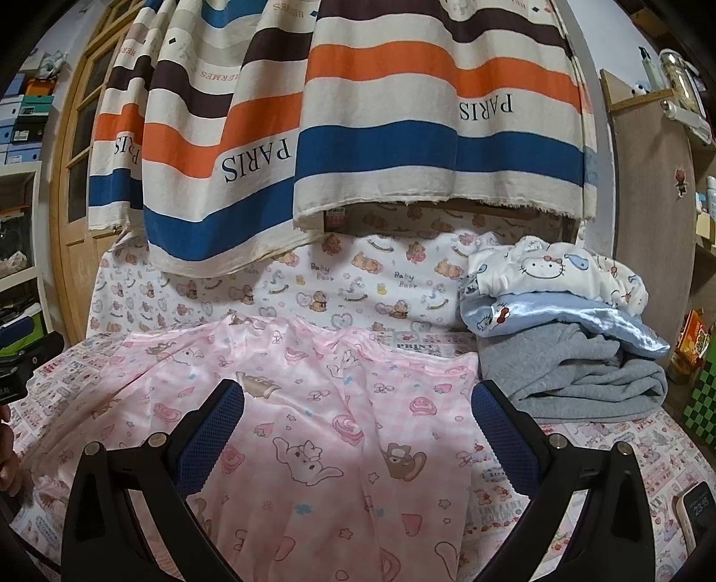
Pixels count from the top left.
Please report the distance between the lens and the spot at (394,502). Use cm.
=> Estimated at 14.2 cm.
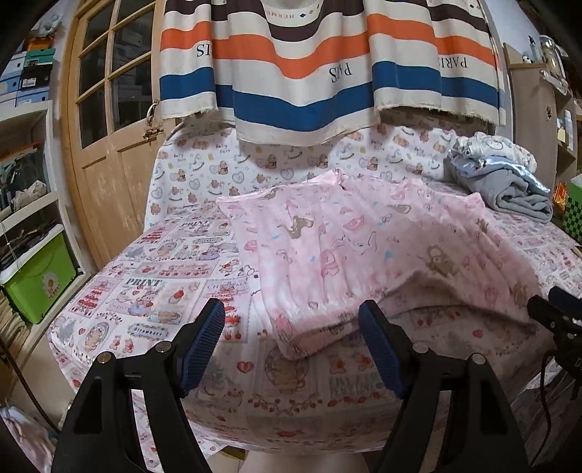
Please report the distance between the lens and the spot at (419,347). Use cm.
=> Estimated at 6.9 cm.
